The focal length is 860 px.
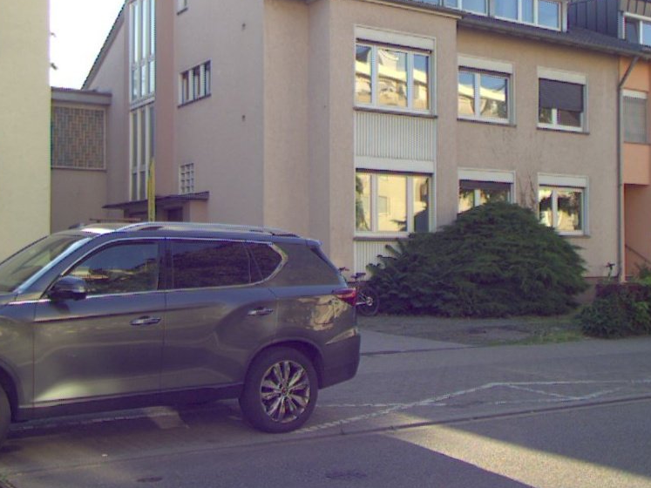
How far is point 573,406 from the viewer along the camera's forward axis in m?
9.10

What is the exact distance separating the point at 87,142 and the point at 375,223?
1200 cm

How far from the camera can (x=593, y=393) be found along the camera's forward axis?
988 cm

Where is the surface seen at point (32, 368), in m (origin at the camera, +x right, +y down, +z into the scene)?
(-2.24, 0.91, 6.41)

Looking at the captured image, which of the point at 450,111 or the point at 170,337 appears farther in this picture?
the point at 450,111

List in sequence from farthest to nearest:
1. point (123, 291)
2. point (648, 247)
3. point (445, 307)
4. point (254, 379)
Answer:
point (648, 247) > point (445, 307) > point (254, 379) > point (123, 291)

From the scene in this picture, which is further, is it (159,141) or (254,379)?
(159,141)

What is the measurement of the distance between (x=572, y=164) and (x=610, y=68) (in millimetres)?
3602

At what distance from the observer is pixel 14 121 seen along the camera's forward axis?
17.5 m

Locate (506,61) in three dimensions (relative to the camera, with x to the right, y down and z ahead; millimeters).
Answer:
(5280, -5169, 25756)

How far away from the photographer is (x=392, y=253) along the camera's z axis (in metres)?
21.4

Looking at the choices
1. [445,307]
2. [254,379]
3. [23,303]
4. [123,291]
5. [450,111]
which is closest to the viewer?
[23,303]

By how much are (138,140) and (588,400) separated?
1970cm

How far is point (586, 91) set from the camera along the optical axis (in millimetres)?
27792

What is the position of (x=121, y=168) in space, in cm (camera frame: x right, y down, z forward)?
(-660, -233, 2717)

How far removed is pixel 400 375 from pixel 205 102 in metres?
14.1

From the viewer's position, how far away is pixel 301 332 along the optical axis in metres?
7.95

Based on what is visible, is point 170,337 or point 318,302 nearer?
point 170,337

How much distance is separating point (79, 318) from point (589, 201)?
23569 millimetres

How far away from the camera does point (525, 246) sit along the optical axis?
70.5 feet

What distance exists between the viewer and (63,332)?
6.53m

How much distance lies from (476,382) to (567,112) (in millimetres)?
20731

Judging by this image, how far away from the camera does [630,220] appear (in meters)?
29.9
